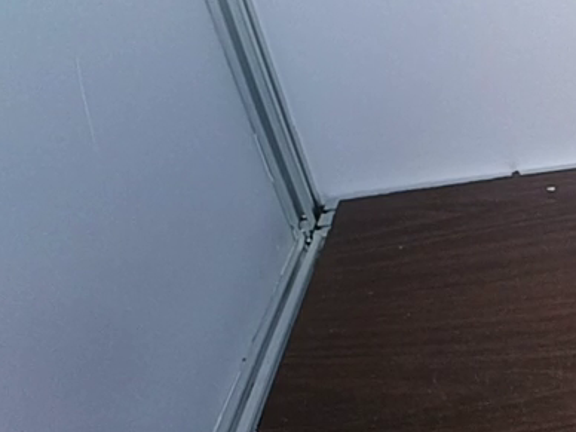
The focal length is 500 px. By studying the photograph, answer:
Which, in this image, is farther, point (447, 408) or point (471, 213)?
point (471, 213)

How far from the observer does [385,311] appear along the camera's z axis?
33.6 cm

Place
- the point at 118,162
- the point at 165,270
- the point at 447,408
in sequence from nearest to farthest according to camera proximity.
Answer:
the point at 447,408, the point at 118,162, the point at 165,270

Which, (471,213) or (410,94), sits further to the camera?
(410,94)

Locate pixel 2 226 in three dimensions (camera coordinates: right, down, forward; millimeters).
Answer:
(-137, 4, 214)

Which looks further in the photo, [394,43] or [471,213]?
[394,43]

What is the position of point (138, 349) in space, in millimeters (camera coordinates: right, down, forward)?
(-91, 79, 286)

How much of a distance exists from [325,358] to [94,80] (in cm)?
22.9

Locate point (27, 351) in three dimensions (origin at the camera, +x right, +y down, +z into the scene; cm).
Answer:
(-12.7, 6.3, 21.4)

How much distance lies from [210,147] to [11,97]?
0.20 m

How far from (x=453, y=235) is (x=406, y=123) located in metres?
0.14

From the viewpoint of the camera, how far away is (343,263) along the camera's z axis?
0.40m

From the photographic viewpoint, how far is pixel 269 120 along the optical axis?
0.49 m

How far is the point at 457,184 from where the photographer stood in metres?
0.45

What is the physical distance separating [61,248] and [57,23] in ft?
0.42

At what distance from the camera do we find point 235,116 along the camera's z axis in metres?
0.45

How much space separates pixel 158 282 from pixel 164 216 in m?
0.05

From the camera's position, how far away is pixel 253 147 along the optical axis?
0.48 meters

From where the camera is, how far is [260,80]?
0.47m

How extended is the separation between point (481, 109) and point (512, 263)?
0.17m

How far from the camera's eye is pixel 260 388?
0.32m

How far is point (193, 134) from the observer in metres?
0.39

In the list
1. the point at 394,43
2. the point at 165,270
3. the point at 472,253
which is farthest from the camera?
the point at 394,43
